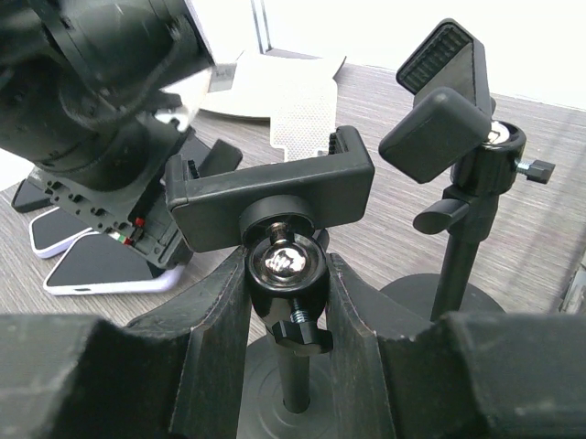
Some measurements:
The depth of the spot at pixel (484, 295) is 27 cm.
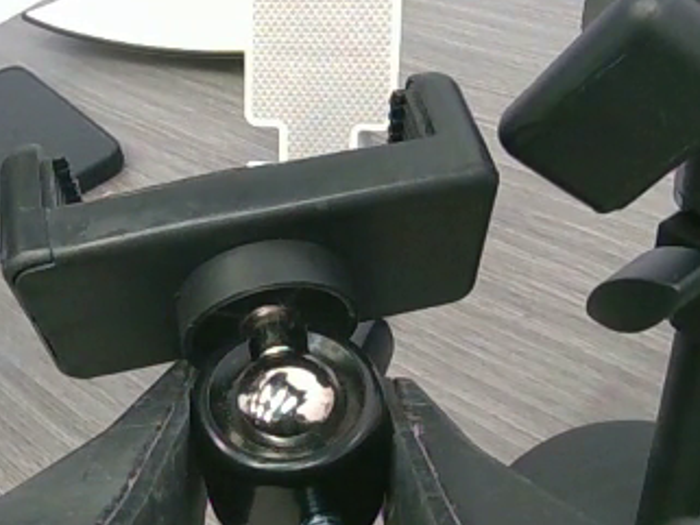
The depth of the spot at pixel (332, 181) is 12 cm.
